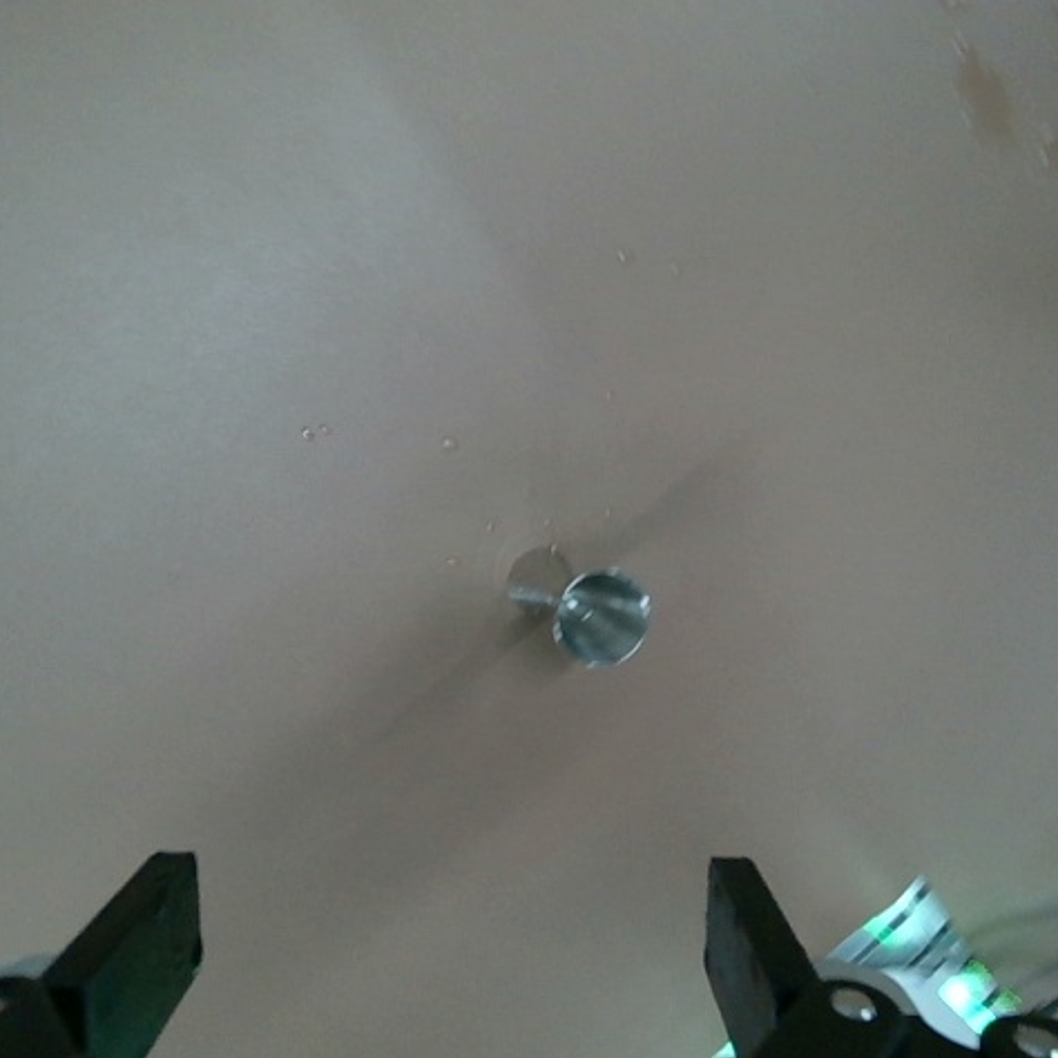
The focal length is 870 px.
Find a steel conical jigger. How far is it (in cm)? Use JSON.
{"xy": [601, 610], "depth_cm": 51.7}
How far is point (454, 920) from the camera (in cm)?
53.6
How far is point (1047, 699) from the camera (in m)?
0.64
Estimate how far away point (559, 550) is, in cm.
52.4
